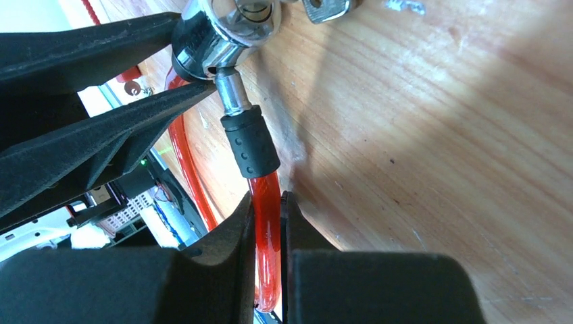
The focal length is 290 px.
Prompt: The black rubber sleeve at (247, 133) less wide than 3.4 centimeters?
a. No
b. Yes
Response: b

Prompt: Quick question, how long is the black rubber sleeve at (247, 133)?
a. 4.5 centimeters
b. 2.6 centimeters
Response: b

